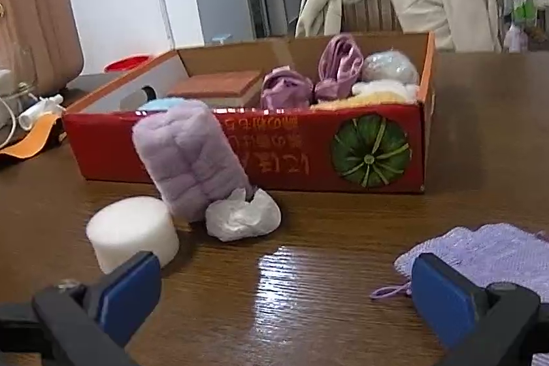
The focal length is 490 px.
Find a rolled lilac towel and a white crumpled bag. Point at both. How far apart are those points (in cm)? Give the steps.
Rolled lilac towel: pixel (192, 165), depth ≈ 32.3 cm
White crumpled bag: pixel (244, 217), depth ≈ 32.7 cm
Gap in the image plane ≈ 5.0 cm
Depth gap = 32.7 - 32.3 = 0.4 cm
Distance = sqrt(gap in the image plane^2 + depth gap^2) = sqrt(5.0^2 + 0.4^2) = 5.0 cm
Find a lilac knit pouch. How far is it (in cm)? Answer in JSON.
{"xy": [535, 263], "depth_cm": 22.2}
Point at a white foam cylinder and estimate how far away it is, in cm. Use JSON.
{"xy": [133, 236], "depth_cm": 30.6}
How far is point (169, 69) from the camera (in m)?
0.60
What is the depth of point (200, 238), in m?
0.34
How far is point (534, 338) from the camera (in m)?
0.08
